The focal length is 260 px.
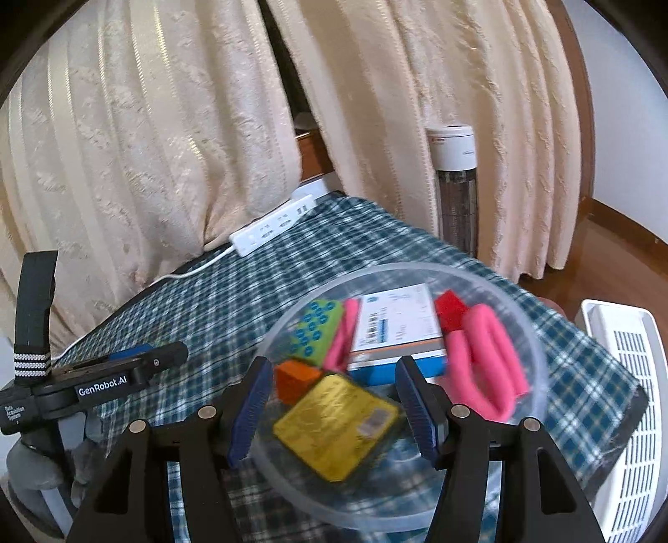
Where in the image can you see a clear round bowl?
[513,334]

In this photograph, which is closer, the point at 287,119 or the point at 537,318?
the point at 537,318

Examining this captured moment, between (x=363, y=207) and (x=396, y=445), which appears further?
(x=363, y=207)

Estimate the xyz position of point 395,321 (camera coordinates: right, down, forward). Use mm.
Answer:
(46, 21, 193)

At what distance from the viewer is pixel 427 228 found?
1.804ft

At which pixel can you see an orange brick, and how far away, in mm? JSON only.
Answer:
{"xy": [296, 378], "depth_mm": 180}

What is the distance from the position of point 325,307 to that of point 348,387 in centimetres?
8.3

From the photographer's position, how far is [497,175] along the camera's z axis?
0.597 meters

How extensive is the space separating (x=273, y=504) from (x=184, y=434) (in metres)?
0.132

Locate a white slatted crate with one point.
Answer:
(637, 459)

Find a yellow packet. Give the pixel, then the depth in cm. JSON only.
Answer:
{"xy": [336, 425], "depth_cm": 14.0}

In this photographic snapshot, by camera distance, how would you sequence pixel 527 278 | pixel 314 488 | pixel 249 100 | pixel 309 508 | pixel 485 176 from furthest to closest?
pixel 527 278 > pixel 485 176 > pixel 249 100 > pixel 314 488 > pixel 309 508

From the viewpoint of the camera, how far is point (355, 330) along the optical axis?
0.203m

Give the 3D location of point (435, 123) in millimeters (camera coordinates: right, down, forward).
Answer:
(228, -392, 463)

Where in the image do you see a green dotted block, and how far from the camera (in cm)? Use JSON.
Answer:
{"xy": [315, 331], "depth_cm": 21.2}

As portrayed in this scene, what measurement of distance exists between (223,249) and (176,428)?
513 mm

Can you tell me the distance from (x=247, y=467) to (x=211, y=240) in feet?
1.549

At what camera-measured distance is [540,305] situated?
0.189m

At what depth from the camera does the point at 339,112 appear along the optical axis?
1.526 ft

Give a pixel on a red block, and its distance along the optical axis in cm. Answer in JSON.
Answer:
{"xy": [451, 311], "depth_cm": 18.2}

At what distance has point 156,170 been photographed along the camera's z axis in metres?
0.347

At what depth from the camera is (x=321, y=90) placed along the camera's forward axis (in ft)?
1.372

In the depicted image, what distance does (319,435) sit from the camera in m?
0.136
